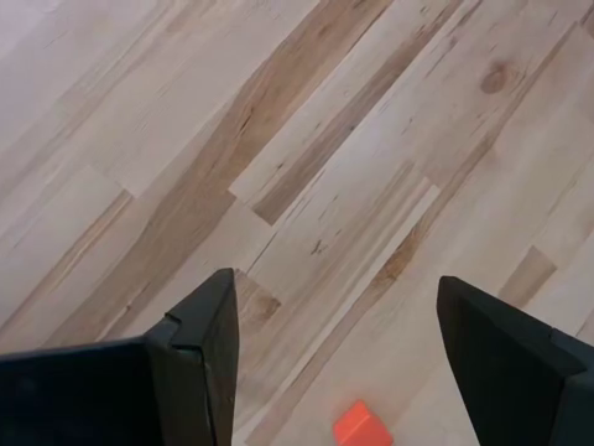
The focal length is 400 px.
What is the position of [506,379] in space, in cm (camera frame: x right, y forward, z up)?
(3.8, 6.9, -2.9)

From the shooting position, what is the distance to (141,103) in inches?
11.99

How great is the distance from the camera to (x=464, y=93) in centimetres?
32.7

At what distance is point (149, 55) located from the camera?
0.306m

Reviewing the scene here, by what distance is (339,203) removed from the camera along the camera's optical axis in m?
0.314

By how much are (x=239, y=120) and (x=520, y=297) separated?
0.272 meters

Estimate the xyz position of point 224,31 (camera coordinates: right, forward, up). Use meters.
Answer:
(-0.055, 0.312, 0.146)

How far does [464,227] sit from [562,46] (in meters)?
0.190

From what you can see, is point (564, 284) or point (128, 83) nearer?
point (128, 83)

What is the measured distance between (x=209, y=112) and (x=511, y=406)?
0.941 feet

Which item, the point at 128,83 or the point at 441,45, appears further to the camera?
the point at 441,45

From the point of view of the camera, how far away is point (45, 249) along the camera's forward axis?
29.4 centimetres

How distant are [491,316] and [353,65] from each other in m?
0.285

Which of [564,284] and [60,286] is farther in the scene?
[564,284]

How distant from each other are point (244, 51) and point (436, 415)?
325mm

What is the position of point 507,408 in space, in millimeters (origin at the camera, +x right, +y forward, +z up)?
(38, 69, -34)

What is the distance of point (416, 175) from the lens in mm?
320

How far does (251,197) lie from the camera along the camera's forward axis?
30.9cm

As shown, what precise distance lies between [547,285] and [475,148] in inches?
5.27

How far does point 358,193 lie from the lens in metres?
0.316

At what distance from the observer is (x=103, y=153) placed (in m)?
0.301
